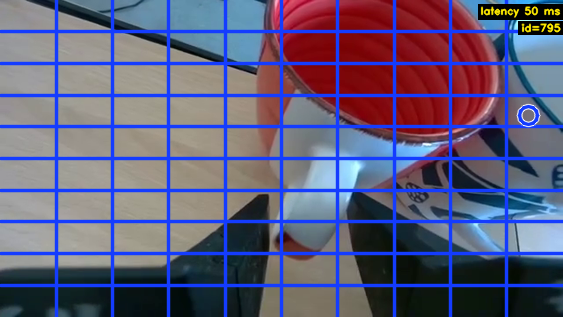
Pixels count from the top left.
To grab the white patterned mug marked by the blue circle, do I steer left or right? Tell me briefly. Hmm, right.
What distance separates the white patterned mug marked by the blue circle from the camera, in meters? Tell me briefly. Close to 0.097 m.
